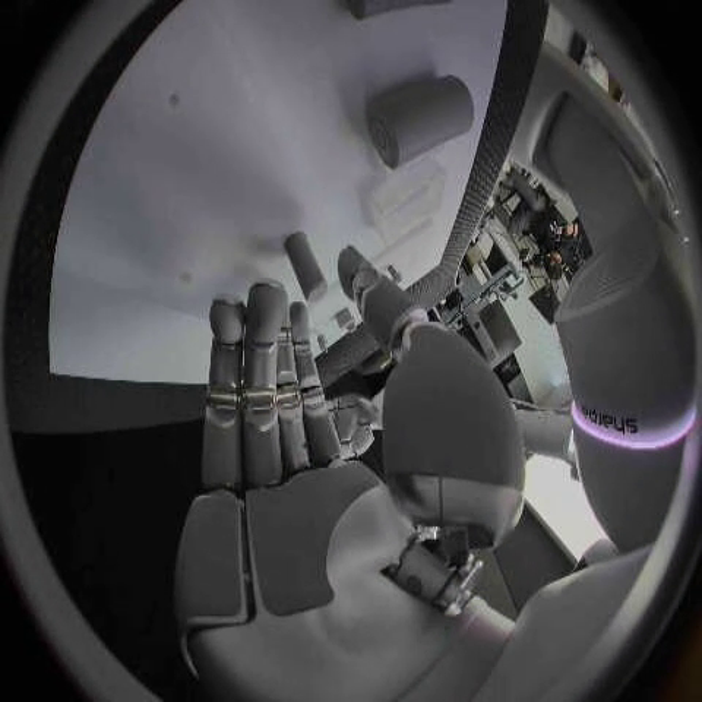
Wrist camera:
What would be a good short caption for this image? Robotic hand reaching toward cylinders on a table
Camera-wise, point (201,259) or point (467,163), which is closer? Of the two, point (201,259) and point (467,163), the one nearest the camera is point (201,259).
how far away is the short grey peg at (304,263) from the camera in this shot By my estimate, the short grey peg at (304,263) is 11.8 centimetres from the camera.
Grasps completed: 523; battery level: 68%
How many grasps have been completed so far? 523 grasps
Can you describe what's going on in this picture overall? A grey robotic hand with jointed fingers reaches toward a pale tabletop, seen through a round fisheye view. A few grey cylinders and a clear-looking block sit on the table. On the right are a robot arm with a glowing purple ring and a cluttered workspace in the background.
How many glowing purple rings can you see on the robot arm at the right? One
